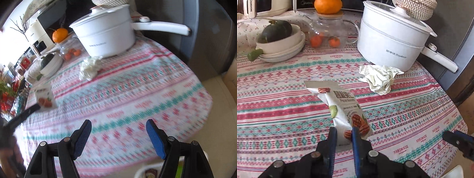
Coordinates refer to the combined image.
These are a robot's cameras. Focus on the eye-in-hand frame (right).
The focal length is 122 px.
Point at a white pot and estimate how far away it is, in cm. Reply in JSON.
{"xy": [390, 43], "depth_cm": 27.4}
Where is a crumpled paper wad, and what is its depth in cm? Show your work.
Position in the image: (378, 76)
Opposite edges: (376, 93), (382, 65)
Size in the image = √((382 - 376)² + (93 - 65)²) = 29 px
True size ≈ 7.1 cm
Depth = focal length × true size / size in the image = 122 × 7.1 / 29 = 29.9 cm
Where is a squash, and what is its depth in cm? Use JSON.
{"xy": [276, 31], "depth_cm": 26.7}
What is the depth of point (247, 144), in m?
0.17
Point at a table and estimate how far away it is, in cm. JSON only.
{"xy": [250, 114], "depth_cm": 21.0}
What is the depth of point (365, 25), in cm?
29.3
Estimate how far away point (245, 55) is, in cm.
31.9
